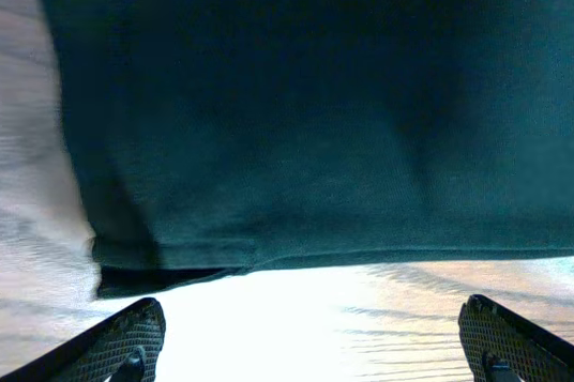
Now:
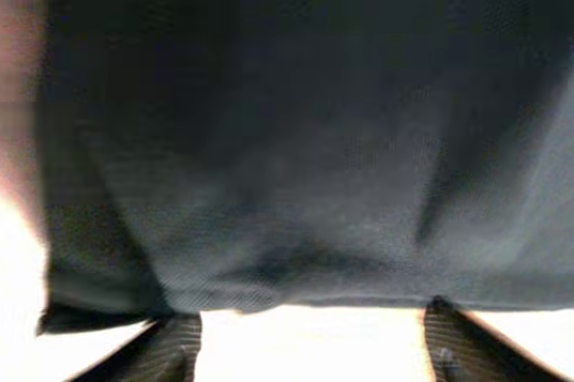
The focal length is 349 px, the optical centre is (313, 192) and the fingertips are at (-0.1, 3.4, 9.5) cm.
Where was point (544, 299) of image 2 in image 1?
[565, 238]
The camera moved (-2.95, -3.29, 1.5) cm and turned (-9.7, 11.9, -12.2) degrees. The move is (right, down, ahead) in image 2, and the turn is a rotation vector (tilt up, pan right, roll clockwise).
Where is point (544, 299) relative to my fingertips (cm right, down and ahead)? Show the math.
In image 1: (565, 238)
Lens distortion: small
With the camera's turn undone = (565, 238) rotated by (9.7, -11.9, 12.2) degrees = (458, 216)
Parallax in x = 458 - 544 = -86 px
Pixels from centre = 458 - 313 = 145 px
Depth = (focal length * move right - pixels from centre * move ahead) / parallax = (349 * (-2.95) - 145 * 1.5) / (-86) = (-1029.55 - 217.5) / (-86) = -1247.05 / (-86) = 14.5 cm
Right of the camera = (x - centre x) * depth / focal length = (544 - 313) * 14.5 / 349 = 9.6 cm
Down from the camera = (y - centre y) * depth / focal length = (299 - 192) * 14.5 / 349 = 4.4 cm
Offset = (right, down, depth) - fingertips = (9.6, 4.4, 14.5) - (-0.1, 3.4, 9.5) = (9.7, 1.0, 5.0) cm
Is that point where the fingertips would close? no
